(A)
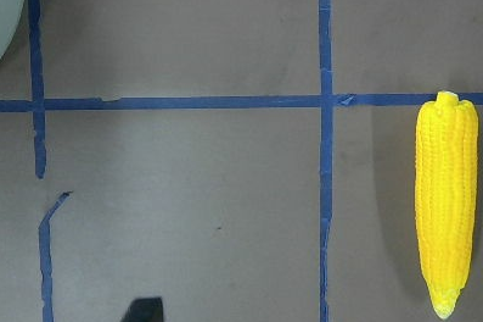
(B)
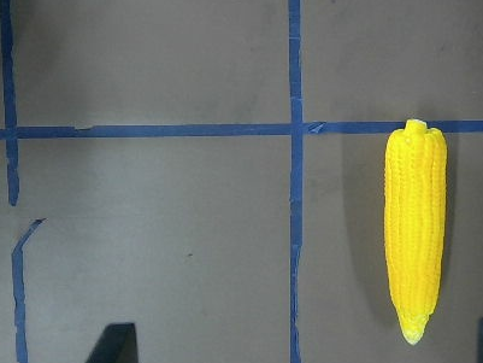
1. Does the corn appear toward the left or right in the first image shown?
right
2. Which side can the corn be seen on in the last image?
right
